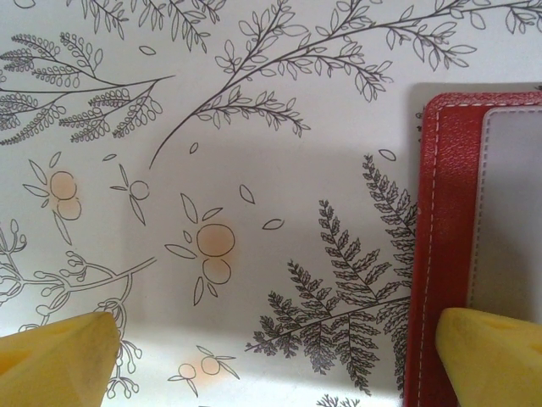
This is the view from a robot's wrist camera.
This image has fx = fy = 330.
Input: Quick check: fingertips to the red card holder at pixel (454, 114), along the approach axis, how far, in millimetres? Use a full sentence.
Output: Measured along the approach axis, the fingertips are short of the red card holder at pixel (454, 114) by 19 millimetres.
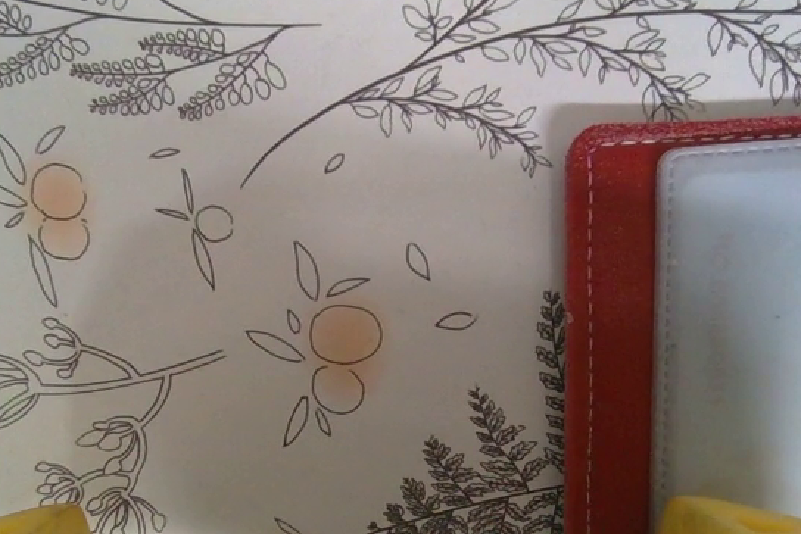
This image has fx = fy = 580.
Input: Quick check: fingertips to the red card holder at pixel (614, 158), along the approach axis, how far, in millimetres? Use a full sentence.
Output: Measured along the approach axis, the fingertips are short of the red card holder at pixel (614, 158) by 23 millimetres.
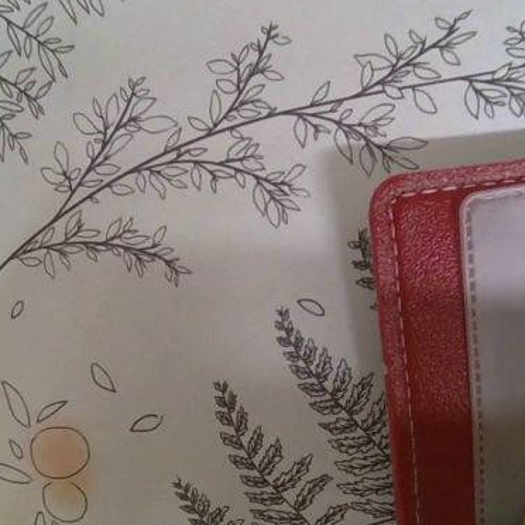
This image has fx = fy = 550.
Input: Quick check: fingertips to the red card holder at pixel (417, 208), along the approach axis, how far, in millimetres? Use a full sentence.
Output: Measured along the approach axis, the fingertips are short of the red card holder at pixel (417, 208) by 17 millimetres.
